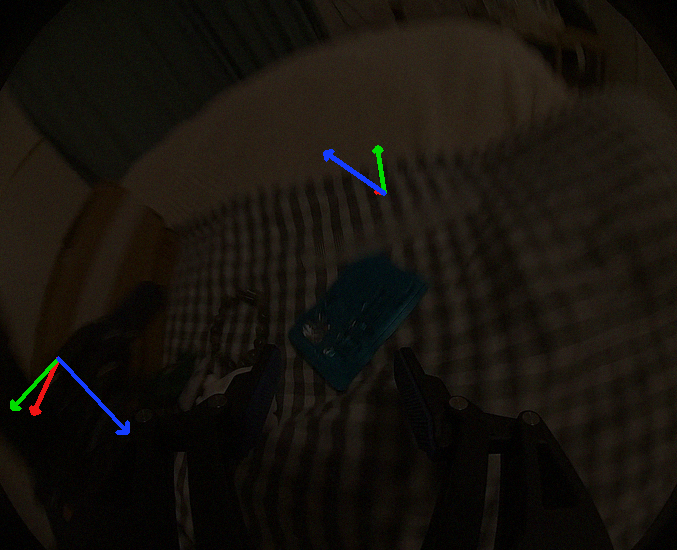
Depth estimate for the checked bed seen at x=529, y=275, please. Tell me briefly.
Close to 11.3 cm.
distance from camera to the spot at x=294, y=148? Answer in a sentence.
The depth is 26.0 cm.
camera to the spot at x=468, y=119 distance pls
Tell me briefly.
Estimated at 21.2 cm.
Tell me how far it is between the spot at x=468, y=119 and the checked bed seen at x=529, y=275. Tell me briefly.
Best guess: 20.1 cm.
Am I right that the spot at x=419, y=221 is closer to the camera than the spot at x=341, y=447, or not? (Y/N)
N
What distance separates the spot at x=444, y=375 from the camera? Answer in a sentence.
It's 12.3 cm away.
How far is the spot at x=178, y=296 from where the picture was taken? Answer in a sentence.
That's 26.0 cm.
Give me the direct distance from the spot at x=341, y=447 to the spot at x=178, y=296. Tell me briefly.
roughly 24.3 cm
